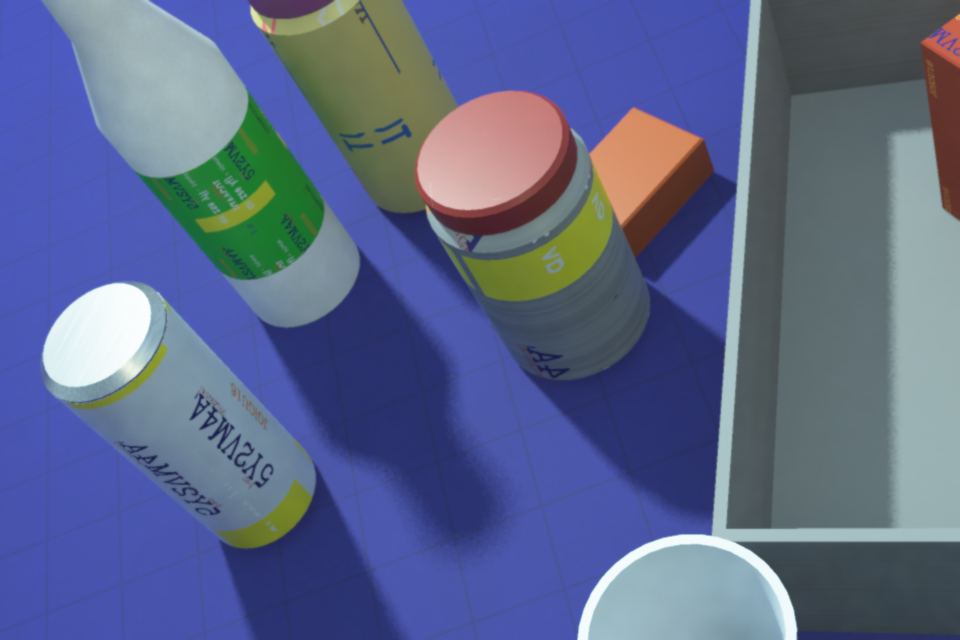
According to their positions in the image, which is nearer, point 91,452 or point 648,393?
point 648,393

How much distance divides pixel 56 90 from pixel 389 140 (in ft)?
1.039

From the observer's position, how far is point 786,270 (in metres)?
0.560

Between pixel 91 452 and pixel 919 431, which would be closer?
pixel 919 431

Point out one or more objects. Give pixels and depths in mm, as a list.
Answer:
- block (649,173): 589 mm

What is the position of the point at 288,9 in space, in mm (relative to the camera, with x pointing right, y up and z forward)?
(-79, 128, 552)

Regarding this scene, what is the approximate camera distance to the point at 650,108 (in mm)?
644

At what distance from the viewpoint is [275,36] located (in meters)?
0.567

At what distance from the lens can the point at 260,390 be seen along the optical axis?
0.630 meters

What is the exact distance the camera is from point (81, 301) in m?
0.504

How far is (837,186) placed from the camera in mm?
575

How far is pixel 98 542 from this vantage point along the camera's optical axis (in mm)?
613

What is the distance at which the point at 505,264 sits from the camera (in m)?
0.500

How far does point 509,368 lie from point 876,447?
6.39 inches

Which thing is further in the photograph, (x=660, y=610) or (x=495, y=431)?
(x=495, y=431)

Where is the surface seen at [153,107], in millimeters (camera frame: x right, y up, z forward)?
(-130, 85, 533)

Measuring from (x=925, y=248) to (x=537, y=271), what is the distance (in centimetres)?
16.4

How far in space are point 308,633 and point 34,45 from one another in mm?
496
